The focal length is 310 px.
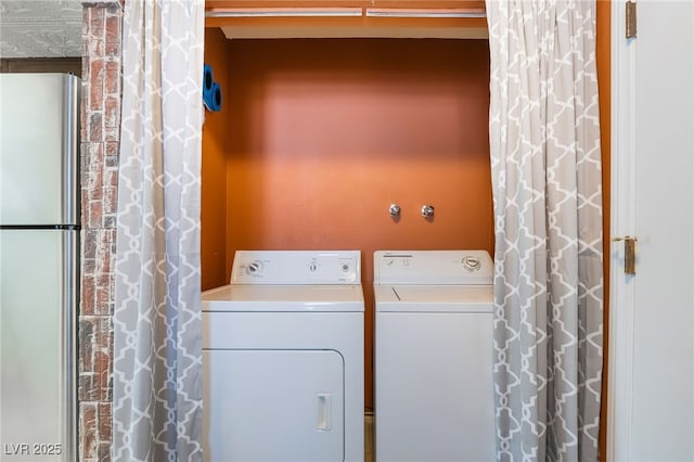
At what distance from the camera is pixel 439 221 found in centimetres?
208

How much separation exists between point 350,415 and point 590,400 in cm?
95

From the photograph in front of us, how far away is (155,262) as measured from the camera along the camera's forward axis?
125 centimetres

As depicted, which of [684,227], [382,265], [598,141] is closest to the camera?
[684,227]

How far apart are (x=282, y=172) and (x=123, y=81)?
96cm

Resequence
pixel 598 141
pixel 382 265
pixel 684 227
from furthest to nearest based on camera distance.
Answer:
pixel 382 265
pixel 598 141
pixel 684 227

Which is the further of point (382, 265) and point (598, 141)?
point (382, 265)

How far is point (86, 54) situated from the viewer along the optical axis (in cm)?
131

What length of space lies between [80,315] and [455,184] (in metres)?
2.12

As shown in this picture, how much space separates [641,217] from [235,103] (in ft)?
7.23

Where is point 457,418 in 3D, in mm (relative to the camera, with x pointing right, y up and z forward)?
(455, -773, 1283)

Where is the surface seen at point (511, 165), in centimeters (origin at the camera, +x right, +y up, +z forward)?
(66, 26, 125)

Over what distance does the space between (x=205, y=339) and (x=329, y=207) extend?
3.62 ft

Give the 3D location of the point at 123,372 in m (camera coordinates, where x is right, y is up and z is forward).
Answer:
(-0.88, -0.56, 1.22)

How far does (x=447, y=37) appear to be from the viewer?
78.4 inches

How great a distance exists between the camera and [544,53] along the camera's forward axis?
124 cm

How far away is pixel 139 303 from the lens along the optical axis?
1195 mm

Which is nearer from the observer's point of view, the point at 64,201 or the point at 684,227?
the point at 684,227

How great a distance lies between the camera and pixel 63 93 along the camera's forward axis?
137cm

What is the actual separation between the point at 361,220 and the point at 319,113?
77 cm

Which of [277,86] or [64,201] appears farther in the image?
[277,86]

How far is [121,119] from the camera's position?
50.0 inches

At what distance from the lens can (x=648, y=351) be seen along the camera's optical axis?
1075 millimetres
